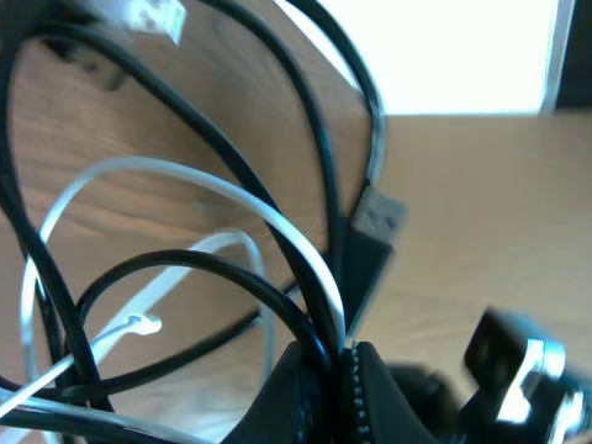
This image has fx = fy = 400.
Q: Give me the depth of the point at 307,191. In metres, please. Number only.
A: 0.707
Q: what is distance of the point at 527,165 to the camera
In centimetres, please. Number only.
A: 78.5
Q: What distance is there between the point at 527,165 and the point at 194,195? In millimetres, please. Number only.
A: 675
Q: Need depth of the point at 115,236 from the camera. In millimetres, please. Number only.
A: 397
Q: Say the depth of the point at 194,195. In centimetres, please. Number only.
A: 47.8
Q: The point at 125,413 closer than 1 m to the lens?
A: yes
